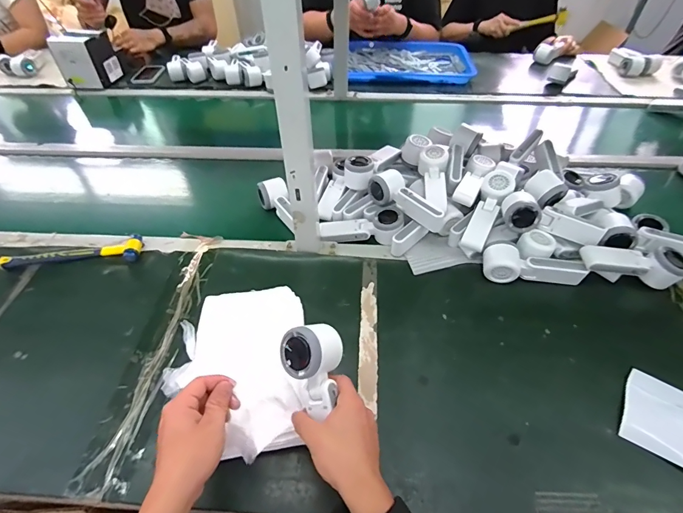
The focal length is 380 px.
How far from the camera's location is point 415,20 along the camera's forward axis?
1.455 meters

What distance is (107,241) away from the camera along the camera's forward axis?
0.752m

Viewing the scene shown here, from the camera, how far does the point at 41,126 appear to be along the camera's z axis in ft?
5.929

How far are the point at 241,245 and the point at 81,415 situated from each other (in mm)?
356

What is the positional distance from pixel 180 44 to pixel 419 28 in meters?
0.916

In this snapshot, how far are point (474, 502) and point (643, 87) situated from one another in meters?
1.406

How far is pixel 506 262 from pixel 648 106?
35.84 inches

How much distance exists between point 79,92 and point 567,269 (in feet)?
4.869

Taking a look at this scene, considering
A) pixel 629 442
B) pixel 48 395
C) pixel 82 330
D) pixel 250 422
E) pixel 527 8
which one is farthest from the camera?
pixel 527 8

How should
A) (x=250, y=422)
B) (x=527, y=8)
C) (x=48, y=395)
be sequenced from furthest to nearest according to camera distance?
(x=527, y=8), (x=48, y=395), (x=250, y=422)

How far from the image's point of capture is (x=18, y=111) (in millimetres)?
1735

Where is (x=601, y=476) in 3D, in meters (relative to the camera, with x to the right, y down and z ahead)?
(0.315, 0.266, 0.457)

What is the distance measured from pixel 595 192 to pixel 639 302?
0.705 ft

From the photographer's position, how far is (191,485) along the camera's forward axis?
358 mm

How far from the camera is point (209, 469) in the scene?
37.1 cm

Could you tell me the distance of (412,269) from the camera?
2.221 ft

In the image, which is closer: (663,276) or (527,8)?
(663,276)

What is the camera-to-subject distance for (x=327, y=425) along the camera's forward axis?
405 millimetres

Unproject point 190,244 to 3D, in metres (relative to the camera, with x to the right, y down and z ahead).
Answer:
(-0.294, -0.023, 0.735)

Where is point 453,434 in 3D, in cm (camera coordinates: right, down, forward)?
(14.9, 23.7, 50.1)

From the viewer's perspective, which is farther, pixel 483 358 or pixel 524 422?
pixel 483 358

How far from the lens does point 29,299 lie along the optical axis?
2.132ft

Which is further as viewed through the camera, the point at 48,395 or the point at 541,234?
the point at 541,234
